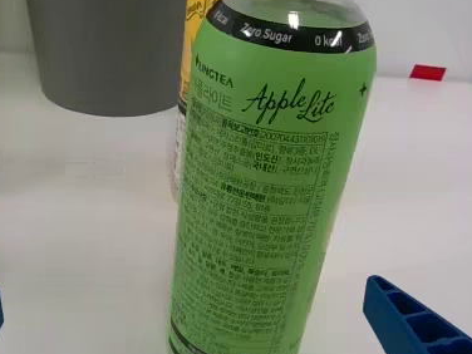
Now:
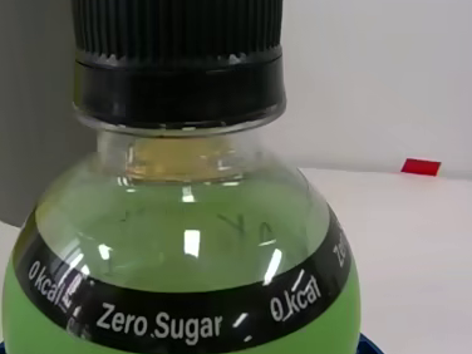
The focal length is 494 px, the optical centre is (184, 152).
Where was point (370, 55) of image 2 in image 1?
out of view
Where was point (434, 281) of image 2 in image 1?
[433, 154]
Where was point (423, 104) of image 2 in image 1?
[432, 13]
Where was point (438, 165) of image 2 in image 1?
[444, 70]
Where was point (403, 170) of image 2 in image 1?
[411, 75]
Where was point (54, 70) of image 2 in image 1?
out of view
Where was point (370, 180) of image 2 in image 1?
[381, 83]
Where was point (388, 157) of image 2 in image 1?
[397, 63]
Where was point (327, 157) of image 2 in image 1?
hidden
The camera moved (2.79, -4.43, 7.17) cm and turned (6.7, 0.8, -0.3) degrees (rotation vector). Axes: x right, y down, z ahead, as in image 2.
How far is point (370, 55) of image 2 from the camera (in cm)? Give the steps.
In image 1: out of view, so can't triangulate
Estimated depth ≈ 52.0 cm
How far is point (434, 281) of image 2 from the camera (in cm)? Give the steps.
In image 1: (433, 154)
Lens distortion: small
With the camera's turn undone = (433, 154) rotated by (-6.7, -0.8, 0.3) degrees = (426, 213)
Parallax in y = 213 − 281 = -68 px
Pixels from centre = 213 − 152 = 61 px
Depth = (focal length × move down − pixels from centre × move ahead) ÷ parallax = (494 × (-4.43) − 61 × 7.17) ÷ (-68) = (-2188.42 − 437.37) ÷ (-68) = -2625.79 ÷ (-68) = 38.6 cm
